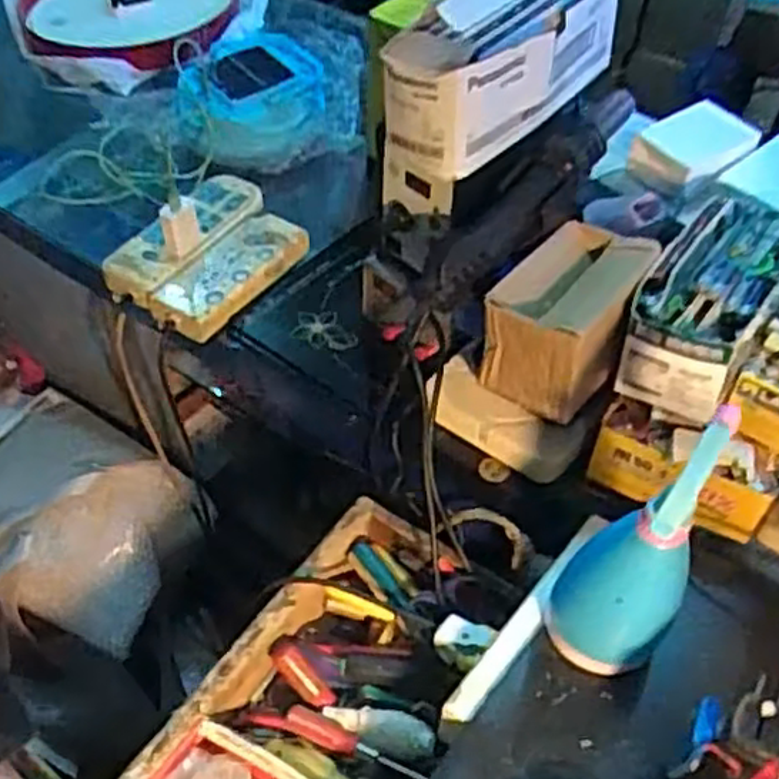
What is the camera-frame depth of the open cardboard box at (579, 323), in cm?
72.5
